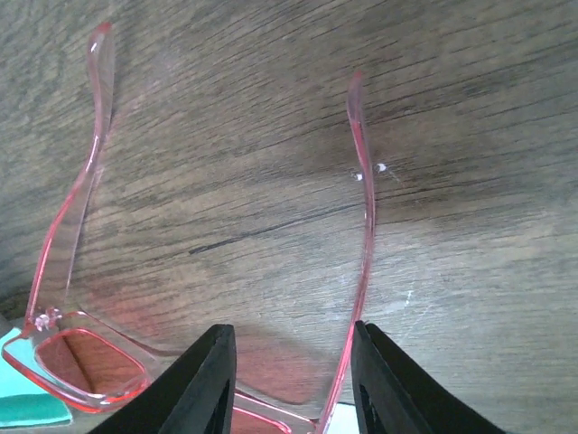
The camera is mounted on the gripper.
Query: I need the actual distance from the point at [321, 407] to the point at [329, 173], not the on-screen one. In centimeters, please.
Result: About 10.8 centimeters.
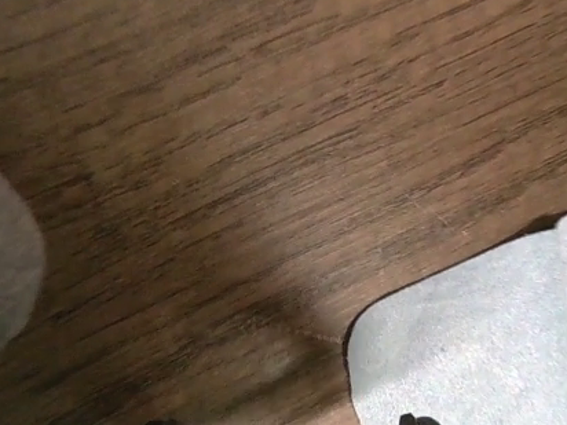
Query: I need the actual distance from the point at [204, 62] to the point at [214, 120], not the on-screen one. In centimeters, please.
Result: About 0.9 centimeters.
